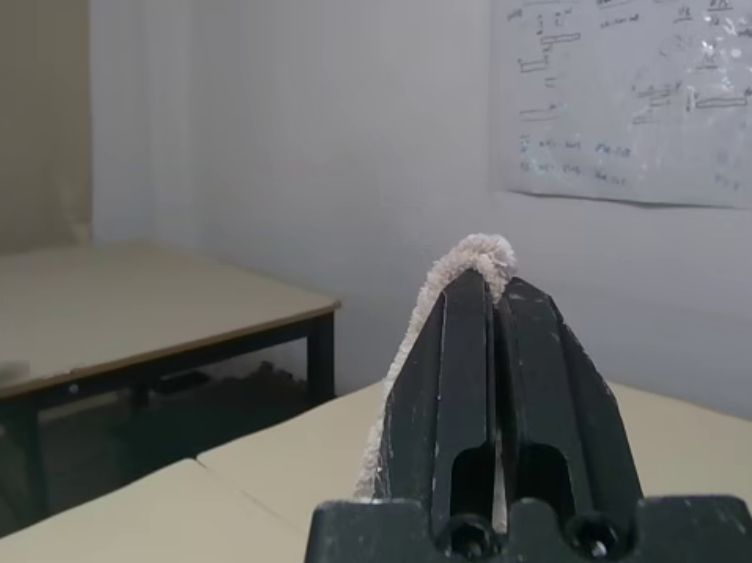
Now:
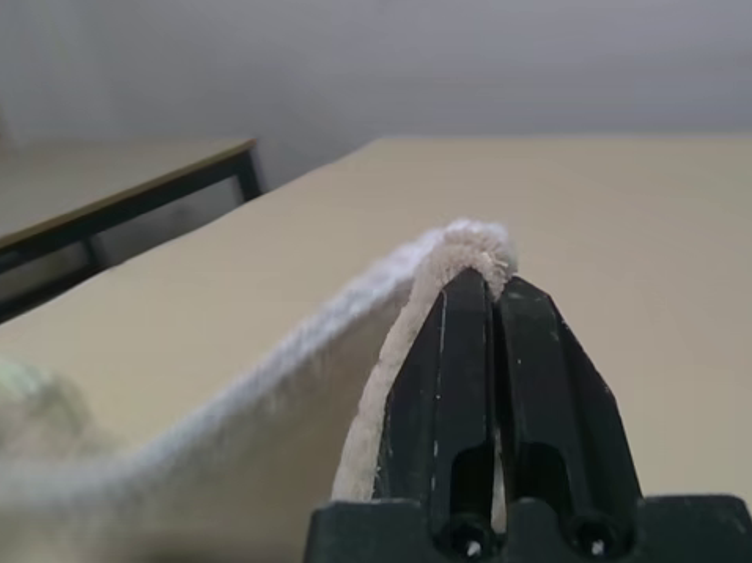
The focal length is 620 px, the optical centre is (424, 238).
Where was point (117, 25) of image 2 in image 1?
[224, 152]
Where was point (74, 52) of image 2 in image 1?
[177, 165]
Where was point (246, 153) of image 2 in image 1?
[327, 316]
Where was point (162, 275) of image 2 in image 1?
[238, 484]
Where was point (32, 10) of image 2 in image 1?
[151, 120]
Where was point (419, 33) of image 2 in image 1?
[518, 234]
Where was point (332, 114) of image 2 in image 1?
[411, 285]
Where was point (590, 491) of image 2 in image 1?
on the gripper
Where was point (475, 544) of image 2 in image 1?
on the gripper
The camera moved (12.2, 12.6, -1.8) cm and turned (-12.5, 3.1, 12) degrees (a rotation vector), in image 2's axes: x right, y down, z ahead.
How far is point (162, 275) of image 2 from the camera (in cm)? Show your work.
In image 1: (238, 484)
Lens distortion: small
Corrected for the turn = (238, 484) rotated by (12.5, -3.1, -12) degrees = (254, 375)
Shift in y = 375 - 275 = 100 px
Pixels from centre = 375 - 238 = 137 px
Depth = (focal length · move down - pixels from centre · move ahead) / shift = (620 · 12.6 - 137 · (-1.8)) / 100 = (7812 - (-246.6)) / 100 = 8058.6 / 100 = 80.6 cm
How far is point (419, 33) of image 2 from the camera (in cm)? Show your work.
In image 1: (518, 234)
Lens distortion: small
Corrected for the turn = (518, 234) rotated by (12.5, -3.1, -12) degrees = (469, 81)
Shift in x = 469 - 419 = 50 px
Pixels from centre = 469 - 424 = 45 px
Depth = (focal length · move right - pixels from centre · move ahead) / shift = (620 · 12.2 - 45 · (-1.8)) / 50 = (7564 - (-81)) / 50 = 7645 / 50 = 152.9 cm
